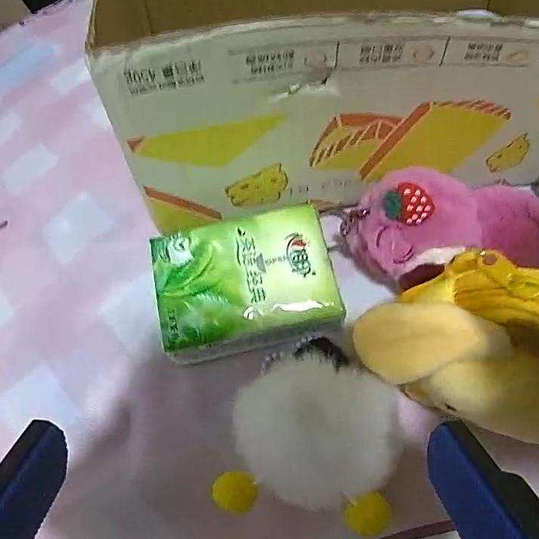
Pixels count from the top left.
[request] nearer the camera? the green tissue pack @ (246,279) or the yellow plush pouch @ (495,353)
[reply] yellow plush pouch
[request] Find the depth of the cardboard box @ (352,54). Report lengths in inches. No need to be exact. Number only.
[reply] 5
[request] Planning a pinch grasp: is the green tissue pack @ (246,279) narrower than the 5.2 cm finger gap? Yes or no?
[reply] No
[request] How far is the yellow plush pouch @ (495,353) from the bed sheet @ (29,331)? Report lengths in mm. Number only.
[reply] 204
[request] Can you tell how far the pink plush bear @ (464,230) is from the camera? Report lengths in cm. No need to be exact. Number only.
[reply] 17
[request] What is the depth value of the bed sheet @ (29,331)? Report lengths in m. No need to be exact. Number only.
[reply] 0.21
